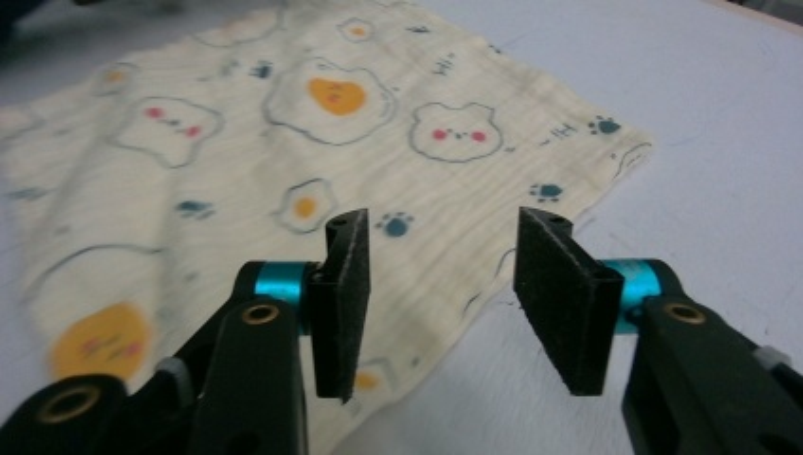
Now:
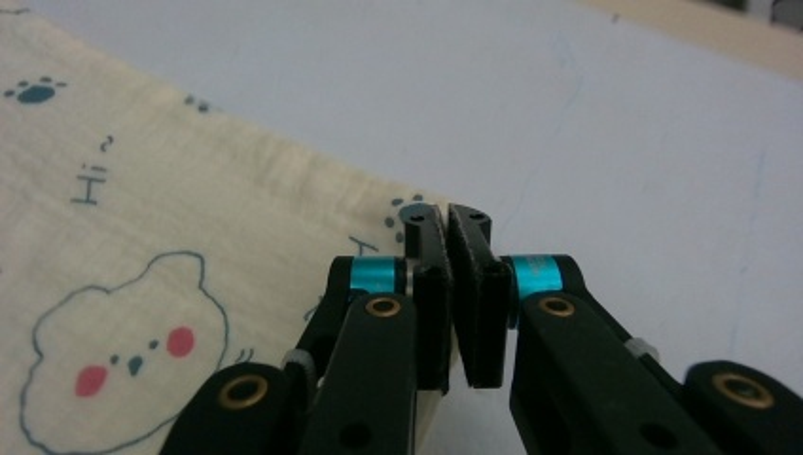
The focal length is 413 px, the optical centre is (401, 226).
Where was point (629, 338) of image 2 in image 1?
on the gripper
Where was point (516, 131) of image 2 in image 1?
[737, 71]
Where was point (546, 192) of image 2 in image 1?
[756, 98]
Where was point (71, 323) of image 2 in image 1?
[503, 96]
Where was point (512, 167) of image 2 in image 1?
[734, 85]
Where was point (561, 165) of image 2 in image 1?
[768, 89]
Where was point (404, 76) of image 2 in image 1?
[663, 39]
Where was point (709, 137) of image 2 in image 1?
out of view
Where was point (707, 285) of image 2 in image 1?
out of view
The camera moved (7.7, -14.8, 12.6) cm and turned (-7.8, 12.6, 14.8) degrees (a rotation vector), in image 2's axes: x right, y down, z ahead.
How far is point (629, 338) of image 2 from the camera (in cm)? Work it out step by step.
In image 1: it moves with the camera, so can't triangulate
Depth by eye ≈ 7.1 cm
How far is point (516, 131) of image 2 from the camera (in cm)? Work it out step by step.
In image 1: (737, 71)
Lens distortion: small
With the camera's turn undone = (737, 71) rotated by (7.8, -12.6, -14.8) degrees = (573, -38)
Shift in y = -38 - 131 = -169 px
Pixels from centre = -38 - 226 = -264 px
Depth = (focal length · move down - pixels from centre · move ahead) / shift = (413 · (-14.8) - (-264) · 12.6) / (-169) = (-6112.4 - (-3326.4)) / (-169) = -2786 / (-169) = 16.5 cm
